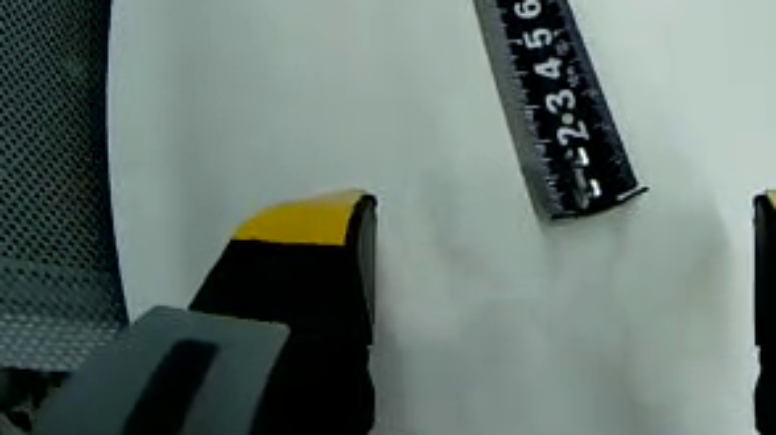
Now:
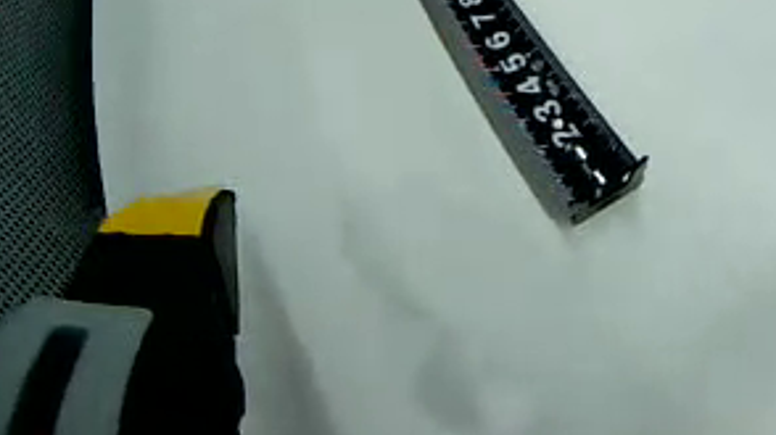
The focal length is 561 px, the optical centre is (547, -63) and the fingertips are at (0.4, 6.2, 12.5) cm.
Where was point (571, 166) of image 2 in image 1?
[568, 169]
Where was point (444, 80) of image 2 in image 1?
[464, 35]
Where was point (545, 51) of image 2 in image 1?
[573, 34]
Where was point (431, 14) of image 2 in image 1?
out of view
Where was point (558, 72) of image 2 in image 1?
[581, 61]
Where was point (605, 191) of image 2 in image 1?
[595, 203]
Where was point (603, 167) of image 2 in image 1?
[601, 178]
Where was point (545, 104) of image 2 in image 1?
[559, 93]
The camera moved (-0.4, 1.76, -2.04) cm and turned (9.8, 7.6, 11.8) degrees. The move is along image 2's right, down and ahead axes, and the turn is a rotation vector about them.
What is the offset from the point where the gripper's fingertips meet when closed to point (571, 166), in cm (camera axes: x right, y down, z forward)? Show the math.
In image 1: (568, 169)
Lens distortion: small
Corrected for the turn = (568, 169) rotated by (-9.8, -7.6, -11.8) degrees = (554, 288)
Parallax in y = 288 - 166 = 122 px
Pixels from centre = 288 - (-63) = 351 px
Depth = (focal length * move down - pixels from centre * move ahead) / parallax = (561 * 1.76 - 351 * (-2.04)) / 122 = (987.36 - (-716.04)) / 122 = 1703.4 / 122 = 14.0 cm
Right of the camera ≈ 0.6 cm
Down from the camera ≈ 6.0 cm
Offset = (right, down, depth) - fingertips = (0.6, 6.0, 14.0) - (0.4, 6.2, 12.5) = (0.2, -0.2, 1.5) cm
Would the fingertips close on that exact spot? maybe
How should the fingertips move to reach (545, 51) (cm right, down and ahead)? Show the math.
In image 1: (573, 34)
Lens distortion: small
Corrected for the turn = (573, 34) rotated by (-9.8, -7.6, -11.8) degrees = (529, 136)
Parallax in y = 136 - 51 = 85 px
Pixels from centre = 136 - (-63) = 199 px
Depth = (focal length * move down - pixels from centre * move ahead) / parallax = (561 * 1.76 - 199 * (-2.04)) / 85 = (987.36 - (-405.96)) / 85 = 1393.32 / 85 = 16.4 cm
Right of the camera = (x - centre x) * depth / focal length = (545 - 547) * 16.4 / 561 = -0.1 cm
Down from the camera = (y - centre y) * depth / focal length = (51 - (-63)) * 16.4 / 561 = 3.3 cm
Offset = (right, down, depth) - fingertips = (-0.1, 3.3, 16.4) - (0.4, 6.2, 12.5) = (-0.5, -2.9, 3.9) cm
Would the fingertips close on that exact spot? no
